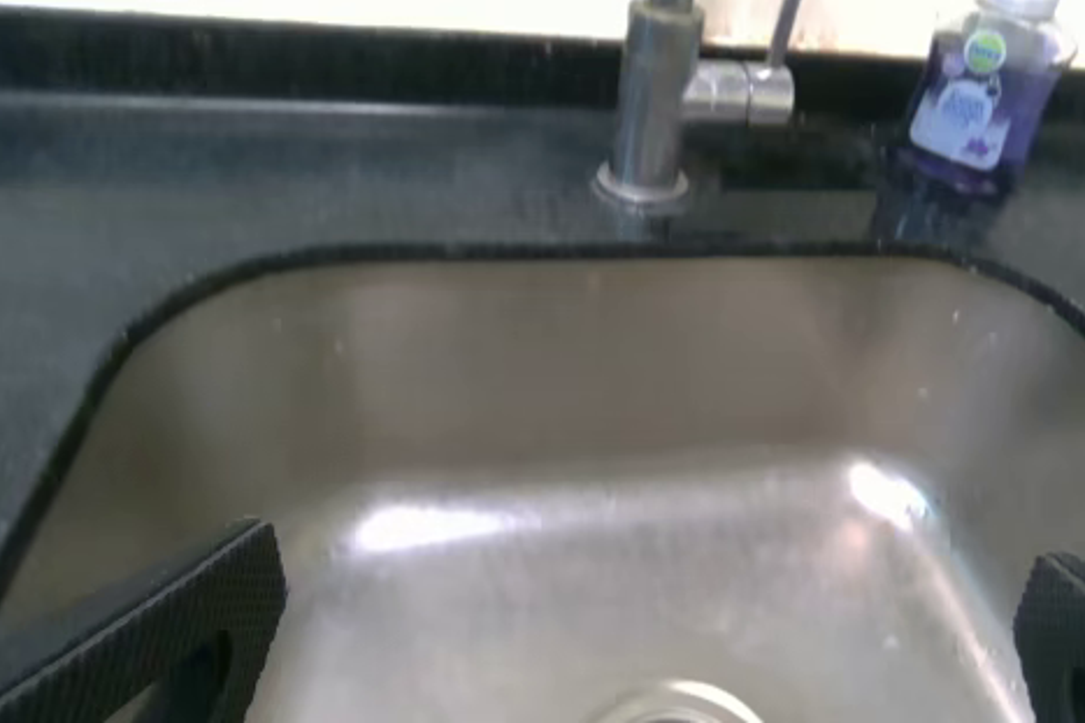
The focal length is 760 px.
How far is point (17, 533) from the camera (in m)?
0.20
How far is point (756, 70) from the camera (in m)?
0.40
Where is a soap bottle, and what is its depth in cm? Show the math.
Pixel: (1002, 56)
Edges: (929, 54), (1045, 108)
Span in the image = sqrt((1045 - 929)**2 + (108 - 54)**2) = 128 px
Actual span ~ 7.6 cm
Distance = focal length * actual span / span in the image = 760 * 7.6 / 128 = 45.1 cm
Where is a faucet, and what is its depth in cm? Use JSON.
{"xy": [677, 87], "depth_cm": 37.1}
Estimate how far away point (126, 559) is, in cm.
23.0
